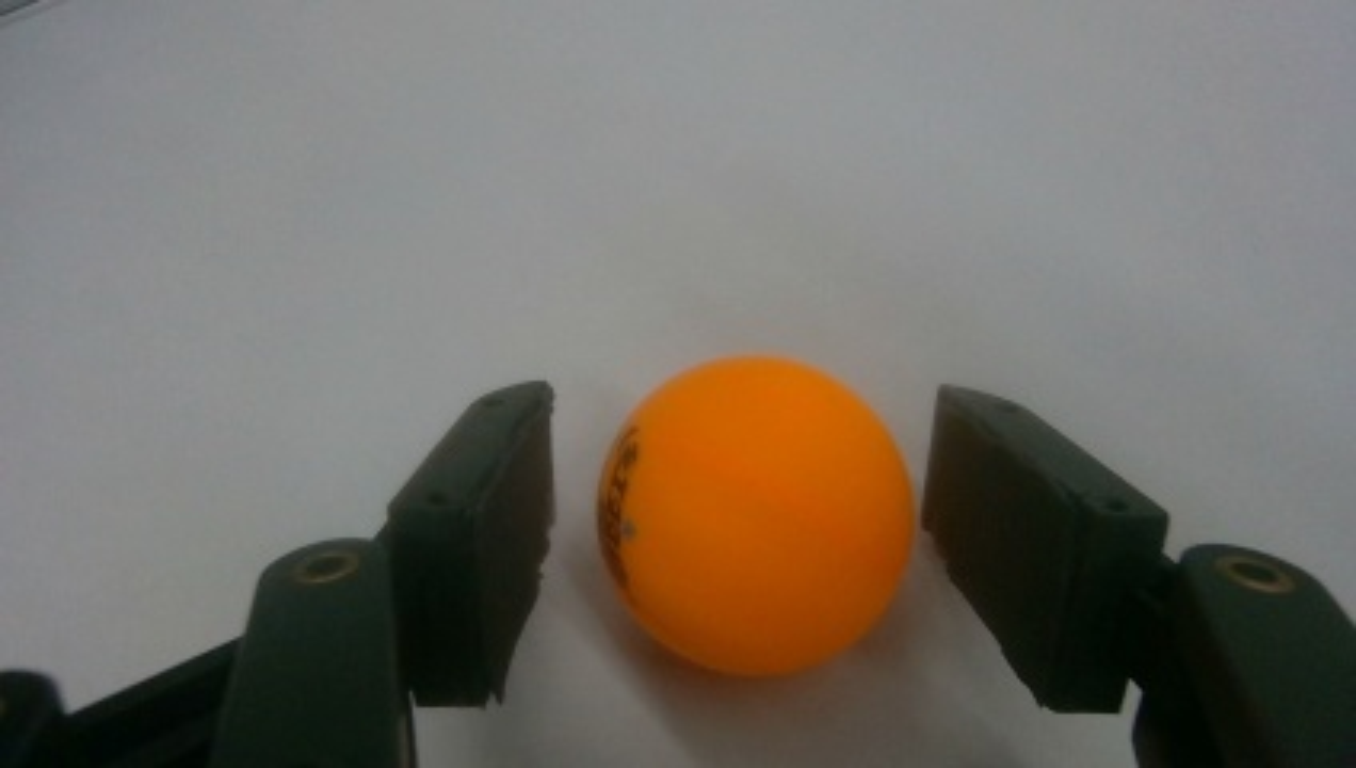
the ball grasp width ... 4 cm.
